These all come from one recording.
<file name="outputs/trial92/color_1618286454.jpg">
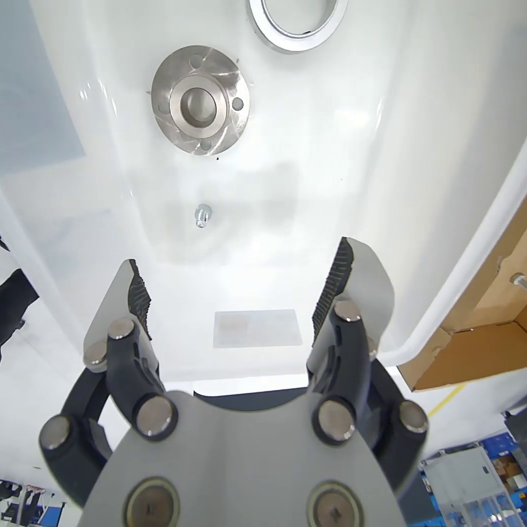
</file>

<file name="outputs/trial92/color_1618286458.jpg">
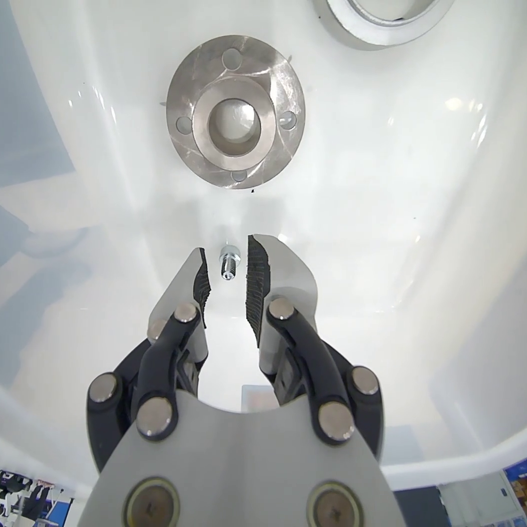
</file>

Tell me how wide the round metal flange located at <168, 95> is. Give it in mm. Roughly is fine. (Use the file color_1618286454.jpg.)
55 mm
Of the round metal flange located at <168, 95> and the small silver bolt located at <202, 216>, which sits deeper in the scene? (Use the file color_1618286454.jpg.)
the small silver bolt
